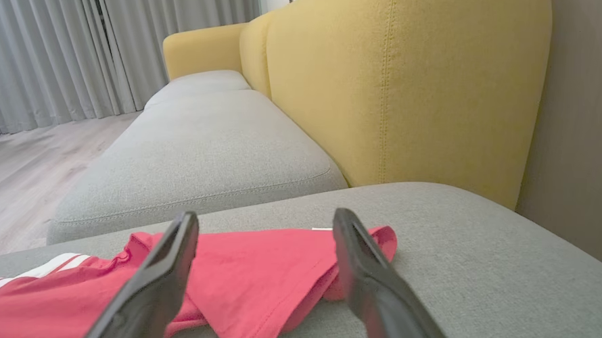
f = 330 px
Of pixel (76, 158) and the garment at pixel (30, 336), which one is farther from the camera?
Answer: Probably pixel (76, 158).
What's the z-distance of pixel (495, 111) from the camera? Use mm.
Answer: About 582 mm from the camera.
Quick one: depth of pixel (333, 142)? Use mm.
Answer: Roughly 727 mm from the viewpoint.
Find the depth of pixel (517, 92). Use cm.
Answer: About 58.0 cm from the camera.
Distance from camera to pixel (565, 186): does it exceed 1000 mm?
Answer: Nope.
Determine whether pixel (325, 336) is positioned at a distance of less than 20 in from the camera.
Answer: Yep.
